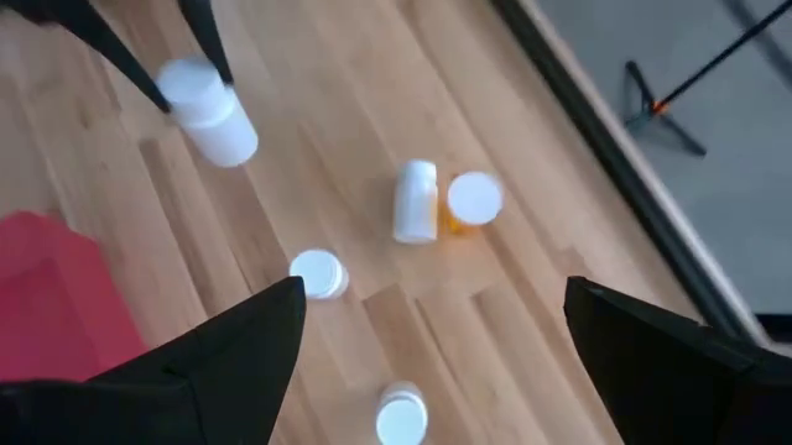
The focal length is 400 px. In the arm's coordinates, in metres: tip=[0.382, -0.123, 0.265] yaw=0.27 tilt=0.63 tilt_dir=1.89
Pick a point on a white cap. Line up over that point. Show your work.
White cap: pixel (474, 190)
Going straight down, the gripper lands at: (427, 321)
Error right in the image ≈ 0.040 m
Error up in the image ≈ 0.102 m
Image right, in the arm's axes = (cos(yaw), sin(yaw)) = (cos(0.27), sin(0.27)) = (0.964, 0.267)
Image up, in the arm's axes = (-sin(yaw), cos(yaw)) = (-0.267, 0.964)
Move = error right × image right + error up × image up = 0.040 × (0.964, 0.267) + 0.102 × (-0.267, 0.964) = (0.011, 0.109) m
Target = tip + move = (0.382, -0.123) + (0.011, 0.109) = (0.393, -0.014) m
Length of the move = √(0.011² + 0.109²) = 0.110 m
Lined up already (within 0.02 m)? 0.110 ≥ 0.02, so no
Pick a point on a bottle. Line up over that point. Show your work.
Bottle: pixel (416, 187)
Going straight down, the gripper lands at: (427, 321)
Error right in the image ≈ -0.009 m
Error up in the image ≈ 0.115 m
Image right, in the arm's axes = (cos(yaw), sin(yaw)) = (cos(0.27), sin(0.27)) = (0.964, 0.267)
Image up, in the arm's axes = (-sin(yaw), cos(yaw)) = (-0.267, 0.964)
Move = error right × image right + error up × image up = -0.009 × (0.964, 0.267) + 0.115 × (-0.267, 0.964) = (-0.039, 0.108) m
Target = tip + move = (0.382, -0.123) + (-0.039, 0.108) = (0.343, -0.015) m
Length of the move = √((-0.039)² + 0.108²) = 0.115 m
Lined up already (within 0.02 m)? 0.115 ≥ 0.02, so no
